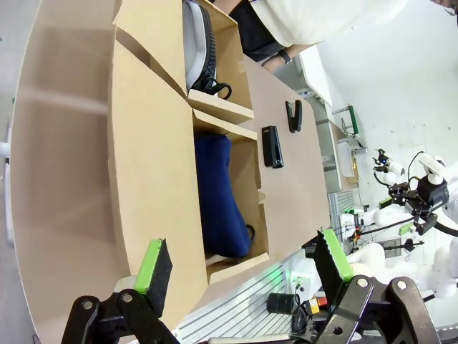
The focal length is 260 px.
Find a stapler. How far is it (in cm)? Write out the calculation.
Pixel: (270, 142)
Endpoints: (267, 126), (274, 167)
Apparent size = sqrt((274 - 267)^2 + (167 - 126)^2) = 42 px
Actual size: about 12.0 cm
Distance from the camera = focal length * actual size / apparent size = 260 * 12.0 / 42 = 74.3 cm
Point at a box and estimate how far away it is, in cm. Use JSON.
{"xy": [153, 125], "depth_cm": 23.4}
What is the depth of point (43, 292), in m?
0.222
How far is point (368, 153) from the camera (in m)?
2.980
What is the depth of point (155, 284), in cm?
10.5
